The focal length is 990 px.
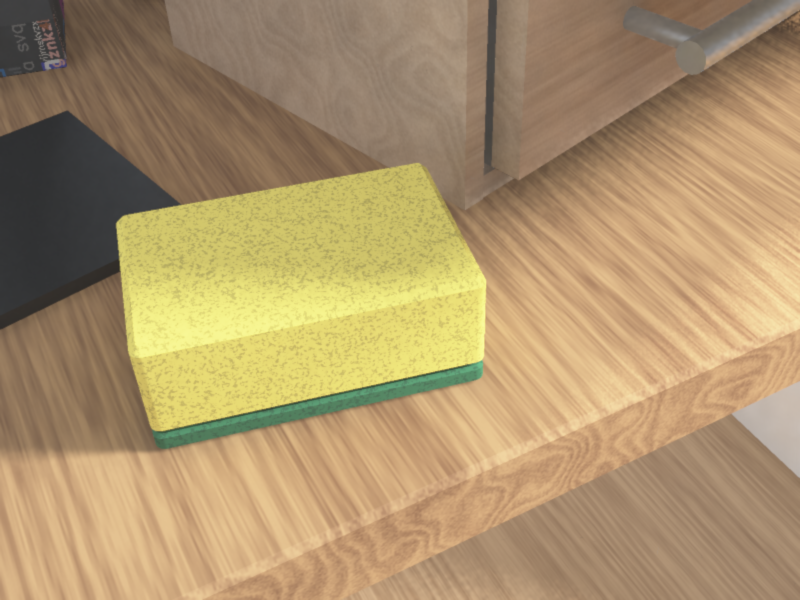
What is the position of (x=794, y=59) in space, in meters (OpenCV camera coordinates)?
(0.160, -0.098, 0.403)

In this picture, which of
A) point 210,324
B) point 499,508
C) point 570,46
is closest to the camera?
point 210,324

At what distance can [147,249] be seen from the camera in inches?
10.39

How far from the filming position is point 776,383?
0.990 ft

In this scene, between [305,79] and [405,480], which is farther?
[305,79]

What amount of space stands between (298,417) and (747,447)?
3.758 feet

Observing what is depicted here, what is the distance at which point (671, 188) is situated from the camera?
1.112 ft

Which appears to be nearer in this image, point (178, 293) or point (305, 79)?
point (178, 293)

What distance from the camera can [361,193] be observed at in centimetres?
28.0

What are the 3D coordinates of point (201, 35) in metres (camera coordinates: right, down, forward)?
(-0.081, -0.108, 0.407)

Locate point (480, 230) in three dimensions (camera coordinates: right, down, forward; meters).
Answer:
(0.026, -0.023, 0.325)

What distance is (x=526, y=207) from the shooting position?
1.094 feet

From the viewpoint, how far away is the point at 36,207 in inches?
13.15

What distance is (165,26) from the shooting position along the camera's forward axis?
0.444 m

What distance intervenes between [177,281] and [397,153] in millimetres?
118

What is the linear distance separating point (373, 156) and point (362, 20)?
0.052 m

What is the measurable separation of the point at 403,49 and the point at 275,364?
4.78 inches

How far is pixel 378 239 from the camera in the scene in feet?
0.866

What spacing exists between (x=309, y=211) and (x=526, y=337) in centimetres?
7.2

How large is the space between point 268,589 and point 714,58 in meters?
0.204

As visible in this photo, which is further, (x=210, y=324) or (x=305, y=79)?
(x=305, y=79)

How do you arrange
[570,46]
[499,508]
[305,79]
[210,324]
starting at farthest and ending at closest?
[305,79] > [570,46] > [499,508] > [210,324]

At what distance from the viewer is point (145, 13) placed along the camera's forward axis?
455mm
